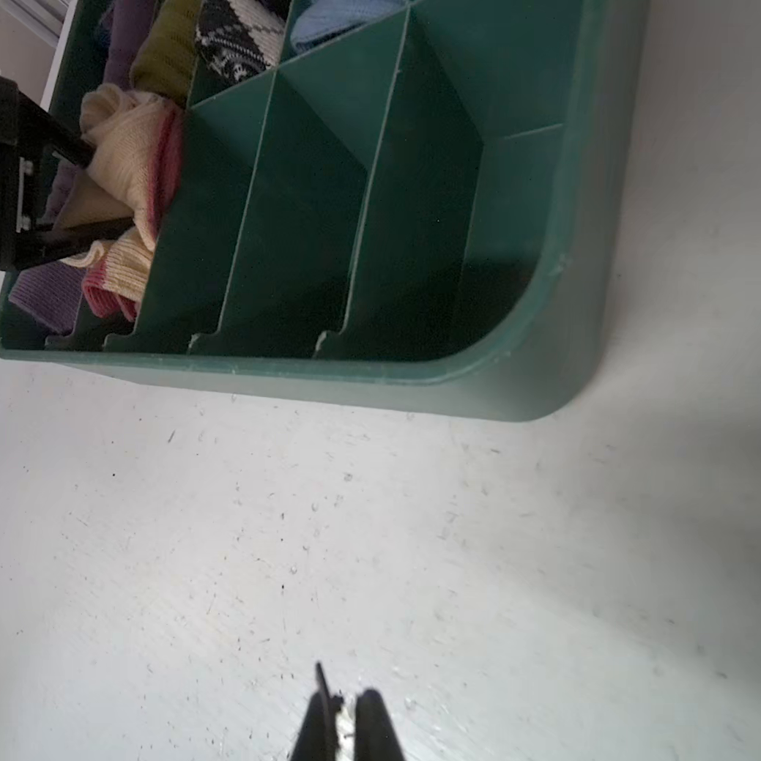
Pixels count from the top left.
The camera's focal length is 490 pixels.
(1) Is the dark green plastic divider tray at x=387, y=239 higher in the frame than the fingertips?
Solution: Yes.
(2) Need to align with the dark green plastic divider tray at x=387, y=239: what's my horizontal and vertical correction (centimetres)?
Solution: Right: 1.7 cm; up: 6.7 cm.
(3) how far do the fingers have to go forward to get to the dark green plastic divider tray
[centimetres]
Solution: Around 10.9 cm.
